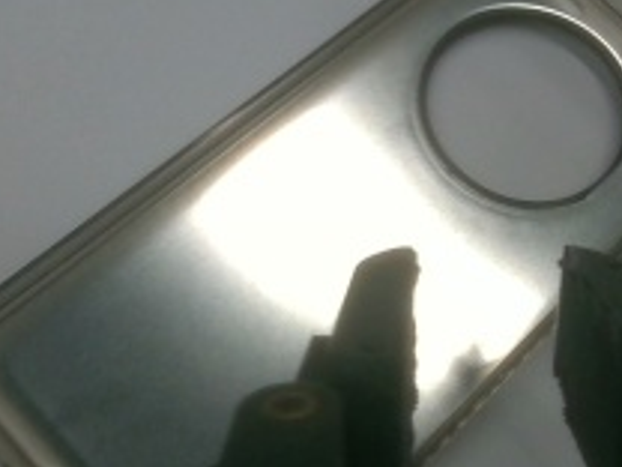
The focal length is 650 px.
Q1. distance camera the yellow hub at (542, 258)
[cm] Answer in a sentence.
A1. This photo doesn't show any yellow hub.

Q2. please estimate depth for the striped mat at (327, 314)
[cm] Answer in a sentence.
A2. I can't tell, because I don't see any striped mat.

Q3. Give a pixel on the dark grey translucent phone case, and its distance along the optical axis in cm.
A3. (246, 243), 14.8 cm

